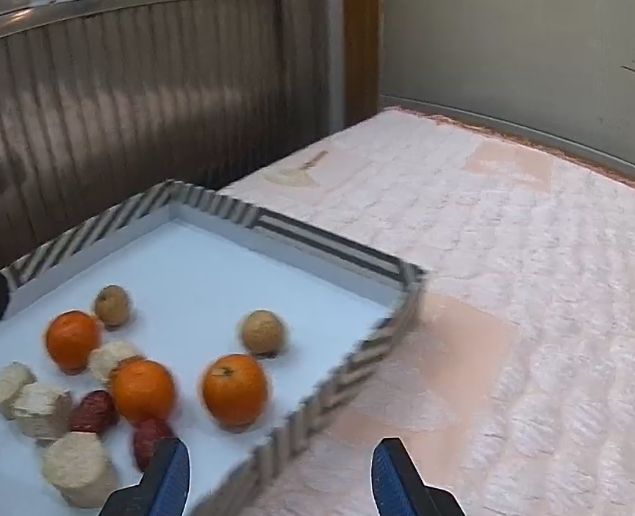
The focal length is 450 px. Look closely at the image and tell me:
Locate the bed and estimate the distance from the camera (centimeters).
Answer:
[600,401], 21.3 centimeters

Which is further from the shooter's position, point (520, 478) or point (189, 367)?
point (189, 367)

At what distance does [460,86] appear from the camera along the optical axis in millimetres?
753

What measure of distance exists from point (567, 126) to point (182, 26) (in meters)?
0.612

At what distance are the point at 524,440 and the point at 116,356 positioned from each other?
0.675ft

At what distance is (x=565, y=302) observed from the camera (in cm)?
28.8

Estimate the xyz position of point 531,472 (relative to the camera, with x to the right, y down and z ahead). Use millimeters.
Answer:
(103, 94, 177)

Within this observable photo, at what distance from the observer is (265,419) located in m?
0.200

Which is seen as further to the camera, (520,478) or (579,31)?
(579,31)

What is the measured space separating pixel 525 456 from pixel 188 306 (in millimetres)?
209

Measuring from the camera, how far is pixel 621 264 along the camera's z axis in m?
0.339

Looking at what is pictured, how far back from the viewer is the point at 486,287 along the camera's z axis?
0.298 meters

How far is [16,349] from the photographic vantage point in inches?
9.17

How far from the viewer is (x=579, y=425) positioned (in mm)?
199

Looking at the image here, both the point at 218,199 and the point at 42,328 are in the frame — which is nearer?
the point at 42,328

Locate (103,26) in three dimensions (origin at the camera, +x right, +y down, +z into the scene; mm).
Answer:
(-211, -252, 391)

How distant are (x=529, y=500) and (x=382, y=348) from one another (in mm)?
105

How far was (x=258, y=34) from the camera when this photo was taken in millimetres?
595
